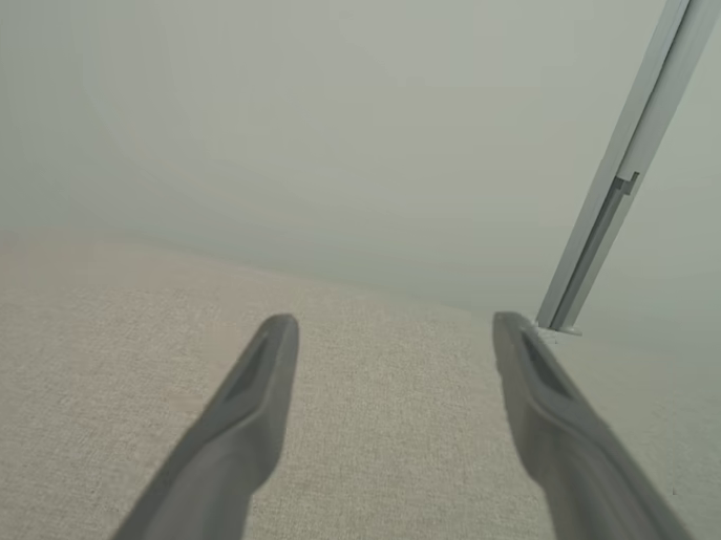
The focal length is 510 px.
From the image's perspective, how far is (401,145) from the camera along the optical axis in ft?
2.29

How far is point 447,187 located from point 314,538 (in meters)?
0.56

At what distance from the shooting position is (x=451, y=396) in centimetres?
34.3

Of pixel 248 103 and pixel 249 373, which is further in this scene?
pixel 248 103

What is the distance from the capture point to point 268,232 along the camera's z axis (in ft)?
2.46

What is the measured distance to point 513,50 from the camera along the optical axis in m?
0.65

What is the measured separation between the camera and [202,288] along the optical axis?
424mm

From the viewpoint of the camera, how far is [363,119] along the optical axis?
27.08 inches

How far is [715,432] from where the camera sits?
1.203 ft

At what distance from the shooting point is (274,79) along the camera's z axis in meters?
0.67

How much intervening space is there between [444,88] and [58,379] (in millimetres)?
553

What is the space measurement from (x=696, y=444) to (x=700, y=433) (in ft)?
0.07

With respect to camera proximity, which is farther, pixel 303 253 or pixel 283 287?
pixel 303 253

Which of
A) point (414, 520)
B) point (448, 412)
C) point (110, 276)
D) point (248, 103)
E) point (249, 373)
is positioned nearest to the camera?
point (249, 373)

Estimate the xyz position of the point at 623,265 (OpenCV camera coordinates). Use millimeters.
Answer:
(406, -7, 765)

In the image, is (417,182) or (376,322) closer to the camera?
(376,322)

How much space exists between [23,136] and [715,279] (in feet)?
3.33

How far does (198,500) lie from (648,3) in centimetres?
77.4

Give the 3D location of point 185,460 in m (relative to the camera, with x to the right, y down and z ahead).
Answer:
(-0.024, 0.026, 0.071)

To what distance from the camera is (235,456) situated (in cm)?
7.5

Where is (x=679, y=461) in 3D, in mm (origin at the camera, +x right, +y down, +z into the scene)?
(214, 129, 322)

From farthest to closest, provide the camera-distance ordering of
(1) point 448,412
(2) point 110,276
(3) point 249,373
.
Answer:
(2) point 110,276, (1) point 448,412, (3) point 249,373

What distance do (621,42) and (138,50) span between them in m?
0.61
